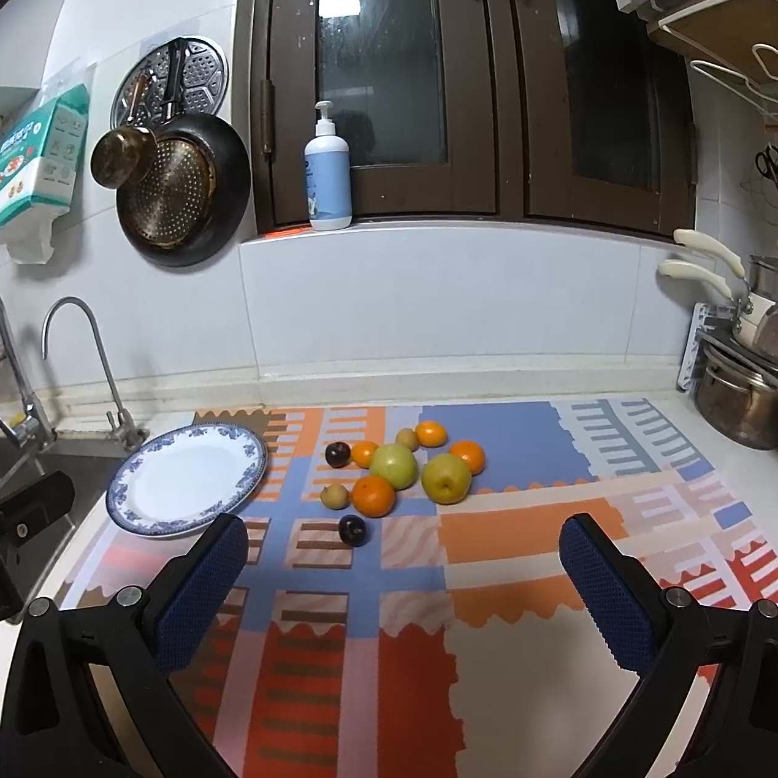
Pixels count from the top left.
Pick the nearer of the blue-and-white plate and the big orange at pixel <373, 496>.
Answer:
big orange
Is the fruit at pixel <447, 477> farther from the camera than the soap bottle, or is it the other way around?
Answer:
soap bottle
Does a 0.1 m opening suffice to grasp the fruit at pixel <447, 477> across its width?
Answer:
Yes
